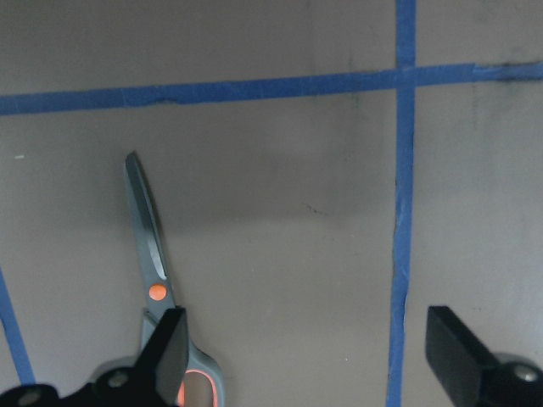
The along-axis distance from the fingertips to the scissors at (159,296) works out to 0.067m.
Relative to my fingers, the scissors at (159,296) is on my left.
